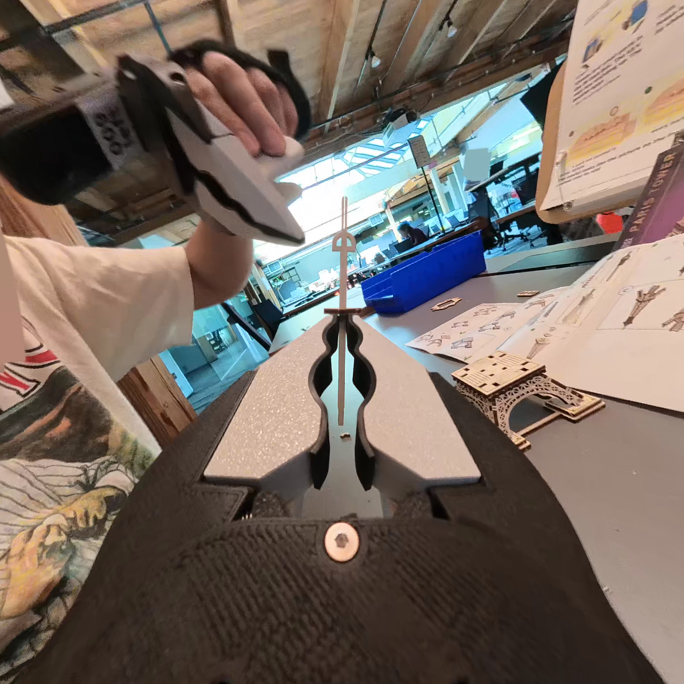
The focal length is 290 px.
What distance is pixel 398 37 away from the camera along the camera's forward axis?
398.7 cm

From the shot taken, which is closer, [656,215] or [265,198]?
[265,198]

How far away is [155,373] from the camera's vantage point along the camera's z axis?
0.867 meters

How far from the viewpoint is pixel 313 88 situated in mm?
4173

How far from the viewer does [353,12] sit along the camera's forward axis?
114.38 inches

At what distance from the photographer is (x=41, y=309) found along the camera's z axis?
0.271 m

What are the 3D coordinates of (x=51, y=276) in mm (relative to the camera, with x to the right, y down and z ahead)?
(-302, -69, 299)

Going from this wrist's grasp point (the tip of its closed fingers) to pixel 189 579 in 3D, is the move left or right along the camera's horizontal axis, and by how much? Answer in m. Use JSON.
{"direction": "left", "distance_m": 0.024}

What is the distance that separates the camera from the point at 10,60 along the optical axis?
7.315 feet

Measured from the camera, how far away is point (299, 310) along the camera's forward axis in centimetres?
309.3

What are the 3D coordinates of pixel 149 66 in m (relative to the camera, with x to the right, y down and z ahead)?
(-0.099, -0.142, 0.148)

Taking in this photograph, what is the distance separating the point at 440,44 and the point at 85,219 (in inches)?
236.96

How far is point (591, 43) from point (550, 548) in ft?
1.997

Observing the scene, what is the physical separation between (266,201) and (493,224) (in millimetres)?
4569

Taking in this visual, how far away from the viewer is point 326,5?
9.944 feet

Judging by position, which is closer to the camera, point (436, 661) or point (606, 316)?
point (436, 661)

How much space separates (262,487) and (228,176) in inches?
6.30

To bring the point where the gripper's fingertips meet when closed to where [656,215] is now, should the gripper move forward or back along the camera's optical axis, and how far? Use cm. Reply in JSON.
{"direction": "forward", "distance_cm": 11.1}

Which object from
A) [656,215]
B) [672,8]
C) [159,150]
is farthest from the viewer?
[672,8]

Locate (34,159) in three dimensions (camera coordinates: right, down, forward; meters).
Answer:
(-0.173, -0.103, 0.161)

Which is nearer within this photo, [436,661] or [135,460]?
[436,661]

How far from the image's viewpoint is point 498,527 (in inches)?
2.18

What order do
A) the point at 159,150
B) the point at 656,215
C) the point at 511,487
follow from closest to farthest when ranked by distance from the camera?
the point at 511,487 → the point at 159,150 → the point at 656,215

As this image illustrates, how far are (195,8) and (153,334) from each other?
3.728 m

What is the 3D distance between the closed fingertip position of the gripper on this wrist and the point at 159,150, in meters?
0.172

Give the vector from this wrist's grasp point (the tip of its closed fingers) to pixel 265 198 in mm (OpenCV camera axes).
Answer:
(-41, -62, 1)

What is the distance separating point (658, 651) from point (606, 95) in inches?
21.04
